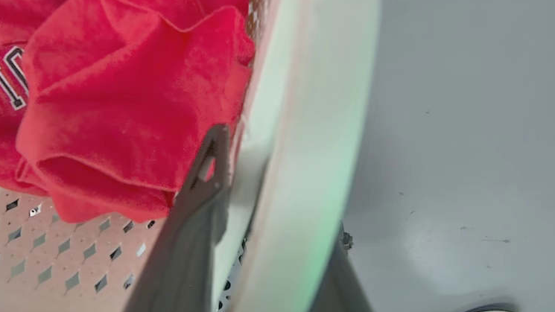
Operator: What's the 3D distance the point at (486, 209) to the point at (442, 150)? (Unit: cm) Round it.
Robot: 11 cm.
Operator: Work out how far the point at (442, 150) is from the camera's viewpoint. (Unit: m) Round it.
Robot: 0.47 m.
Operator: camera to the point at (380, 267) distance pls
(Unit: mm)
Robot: 584 mm.
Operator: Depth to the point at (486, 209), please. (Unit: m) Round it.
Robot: 0.51 m.
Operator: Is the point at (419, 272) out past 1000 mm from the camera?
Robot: No.
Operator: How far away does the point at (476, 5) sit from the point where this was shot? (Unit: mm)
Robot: 389 mm.
